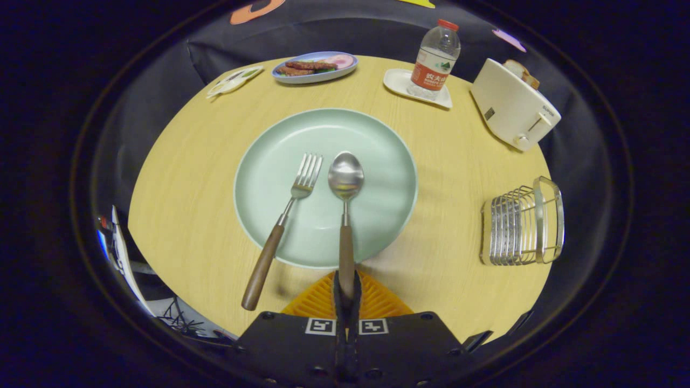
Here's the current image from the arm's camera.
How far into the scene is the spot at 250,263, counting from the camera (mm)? 168 mm
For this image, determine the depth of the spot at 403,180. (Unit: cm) 18.6 cm
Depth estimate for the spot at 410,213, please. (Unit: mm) 160 mm
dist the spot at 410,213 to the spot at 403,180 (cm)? 4.7 cm
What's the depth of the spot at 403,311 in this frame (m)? 0.075 m
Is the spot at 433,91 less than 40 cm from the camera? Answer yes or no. Yes
